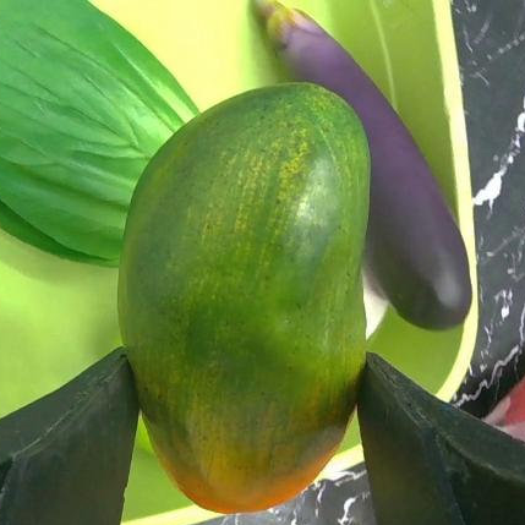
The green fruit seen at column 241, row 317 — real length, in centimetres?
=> It measures roughly 10 cm.
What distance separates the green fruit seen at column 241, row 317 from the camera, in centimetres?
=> 11 cm, roughly.
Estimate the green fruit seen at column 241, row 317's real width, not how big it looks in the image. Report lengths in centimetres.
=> About 6 cm.
